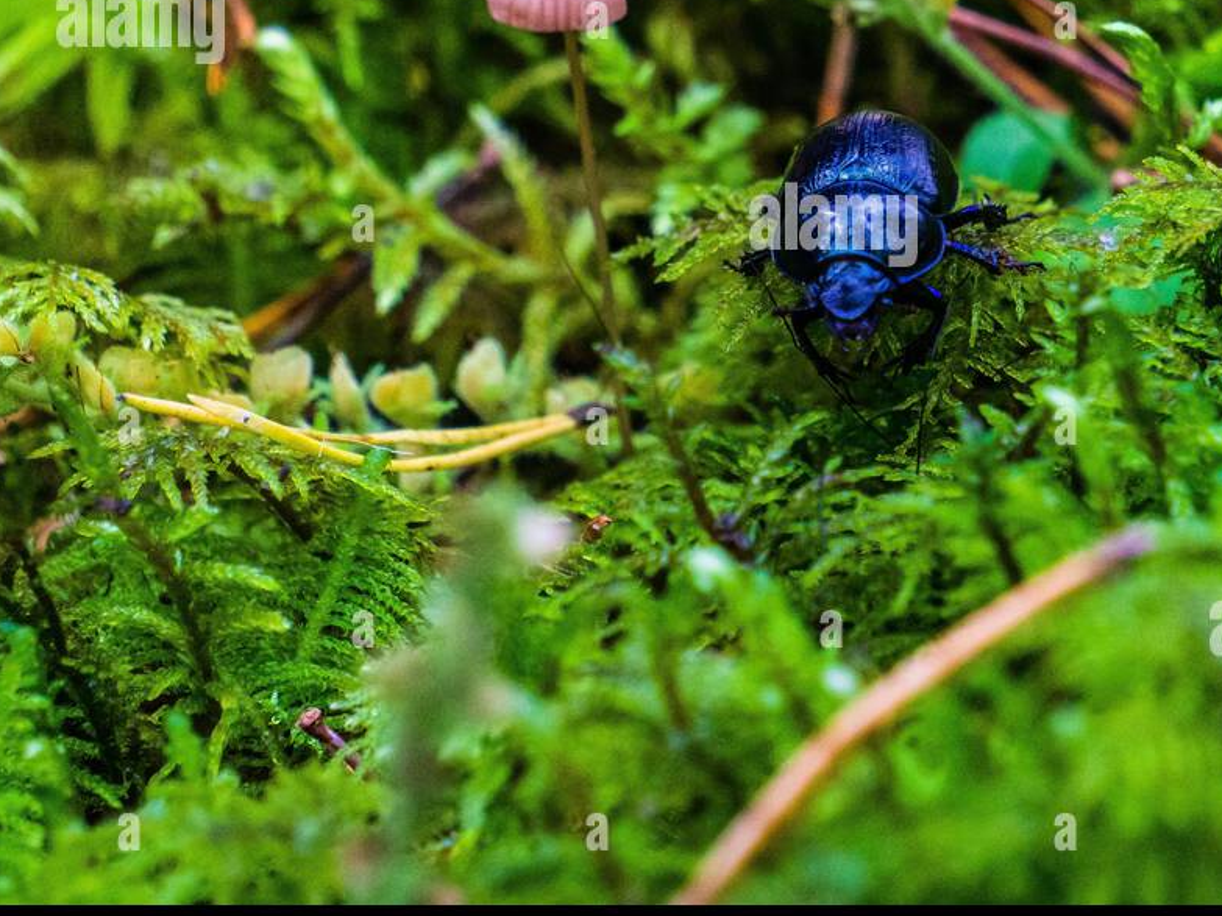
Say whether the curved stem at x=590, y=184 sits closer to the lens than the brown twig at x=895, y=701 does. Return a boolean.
False
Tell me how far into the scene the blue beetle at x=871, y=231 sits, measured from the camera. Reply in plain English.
The distance from the camera to the blue beetle at x=871, y=231 is 5.8 inches.
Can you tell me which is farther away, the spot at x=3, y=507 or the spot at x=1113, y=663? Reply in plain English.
Of the spot at x=3, y=507 and the spot at x=1113, y=663, the more distant from the viewpoint is the spot at x=3, y=507.
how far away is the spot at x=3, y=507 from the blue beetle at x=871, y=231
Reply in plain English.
The straight-line distance between the blue beetle at x=871, y=231 and the spot at x=3, y=507 is 2.7 inches.
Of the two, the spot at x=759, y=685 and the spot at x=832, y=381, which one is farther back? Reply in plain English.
Ranking the spot at x=759, y=685 and the spot at x=832, y=381 by depth, the farther comes out as the spot at x=832, y=381.
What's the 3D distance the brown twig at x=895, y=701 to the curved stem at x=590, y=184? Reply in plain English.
The segment joining the brown twig at x=895, y=701 and the curved stem at x=590, y=184 has a length of 2.0 inches.
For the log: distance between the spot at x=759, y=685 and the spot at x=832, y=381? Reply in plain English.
The straight-line distance between the spot at x=759, y=685 and the spot at x=832, y=381 is 1.4 inches.
